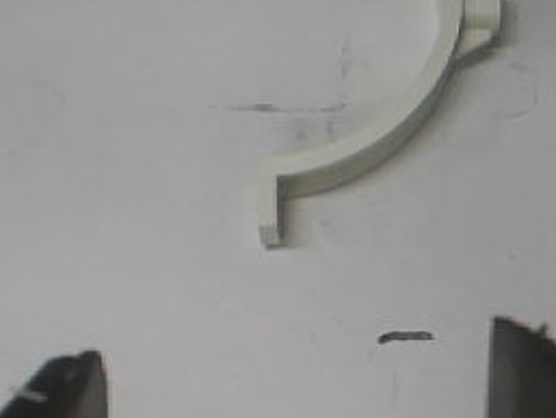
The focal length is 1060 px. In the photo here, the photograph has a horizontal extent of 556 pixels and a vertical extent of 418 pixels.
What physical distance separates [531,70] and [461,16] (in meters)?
0.03

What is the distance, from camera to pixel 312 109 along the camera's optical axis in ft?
1.10

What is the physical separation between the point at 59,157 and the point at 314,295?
0.09 meters

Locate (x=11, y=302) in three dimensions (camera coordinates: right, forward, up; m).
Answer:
(-0.079, 0.320, -0.027)

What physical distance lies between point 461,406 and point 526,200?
0.07 metres

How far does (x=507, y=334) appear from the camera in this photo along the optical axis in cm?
30.8

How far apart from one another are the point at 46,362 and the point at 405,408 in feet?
0.34

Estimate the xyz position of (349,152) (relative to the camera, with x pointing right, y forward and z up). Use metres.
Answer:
(0.021, 0.310, 0.016)

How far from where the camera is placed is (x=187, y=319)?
315mm

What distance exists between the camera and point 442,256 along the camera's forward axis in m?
0.32

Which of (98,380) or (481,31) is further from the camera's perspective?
(481,31)

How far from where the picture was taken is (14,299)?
0.32m

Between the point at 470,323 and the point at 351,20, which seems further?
the point at 351,20

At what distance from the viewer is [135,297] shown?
318 millimetres

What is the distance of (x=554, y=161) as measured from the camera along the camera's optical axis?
1.063 feet

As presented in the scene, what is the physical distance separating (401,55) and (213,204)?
0.08 metres

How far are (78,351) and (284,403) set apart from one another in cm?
6.2

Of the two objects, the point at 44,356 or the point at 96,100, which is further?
the point at 96,100

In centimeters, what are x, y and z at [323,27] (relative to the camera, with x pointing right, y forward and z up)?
(1.5, 34.3, 5.9)

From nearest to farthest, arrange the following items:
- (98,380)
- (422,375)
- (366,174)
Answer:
(98,380) → (422,375) → (366,174)

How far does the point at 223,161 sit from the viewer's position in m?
0.33

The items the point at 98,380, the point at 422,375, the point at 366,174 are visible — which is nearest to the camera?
the point at 98,380

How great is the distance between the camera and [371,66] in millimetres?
338
